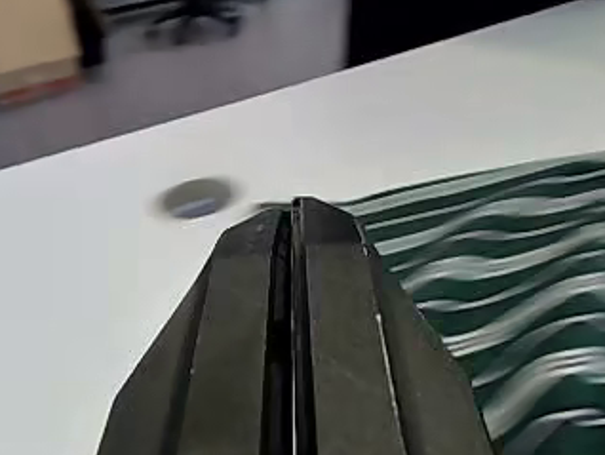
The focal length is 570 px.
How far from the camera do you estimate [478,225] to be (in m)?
0.285

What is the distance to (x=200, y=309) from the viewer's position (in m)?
0.069

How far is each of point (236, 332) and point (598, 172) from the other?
0.309 metres

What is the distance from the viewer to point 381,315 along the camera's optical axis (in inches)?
2.70

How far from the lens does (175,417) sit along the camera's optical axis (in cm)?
5.8

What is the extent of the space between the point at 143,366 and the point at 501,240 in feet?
0.774

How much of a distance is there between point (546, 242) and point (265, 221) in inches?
8.49

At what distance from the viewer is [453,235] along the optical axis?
0.912ft

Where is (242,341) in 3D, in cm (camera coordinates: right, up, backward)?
(-0.7, -1.3, -6.5)

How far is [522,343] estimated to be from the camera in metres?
0.217

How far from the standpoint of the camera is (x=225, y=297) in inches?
2.77

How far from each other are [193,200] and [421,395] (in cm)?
31.7

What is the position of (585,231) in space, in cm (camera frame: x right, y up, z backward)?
(12.8, -0.1, -27.7)

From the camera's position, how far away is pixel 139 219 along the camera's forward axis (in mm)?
354

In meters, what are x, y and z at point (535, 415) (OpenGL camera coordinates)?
(0.073, -0.059, -0.193)

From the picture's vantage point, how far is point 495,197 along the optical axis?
304 millimetres

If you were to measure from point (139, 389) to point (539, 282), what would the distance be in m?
0.216

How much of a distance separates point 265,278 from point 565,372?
0.529ft
